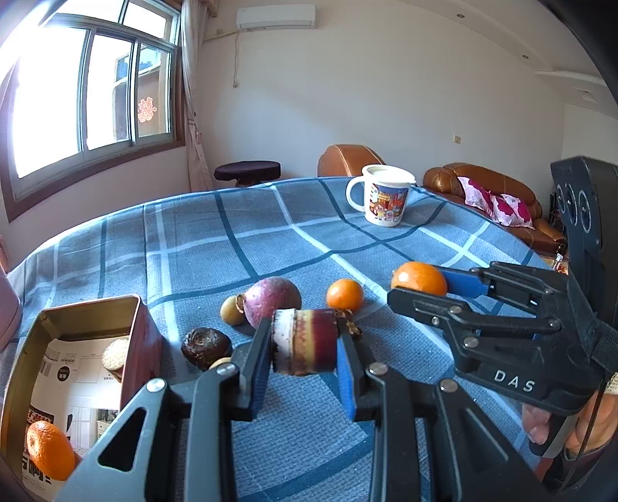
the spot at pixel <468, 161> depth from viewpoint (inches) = 86
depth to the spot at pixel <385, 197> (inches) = 15
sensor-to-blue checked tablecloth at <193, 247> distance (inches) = 12
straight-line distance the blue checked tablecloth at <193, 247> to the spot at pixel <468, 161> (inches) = 125
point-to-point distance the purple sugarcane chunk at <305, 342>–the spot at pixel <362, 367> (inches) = 1
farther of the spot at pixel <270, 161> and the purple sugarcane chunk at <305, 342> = spot at pixel <270, 161>
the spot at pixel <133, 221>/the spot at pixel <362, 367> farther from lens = spot at pixel <133, 221>
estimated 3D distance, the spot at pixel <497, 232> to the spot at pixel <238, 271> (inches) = 17
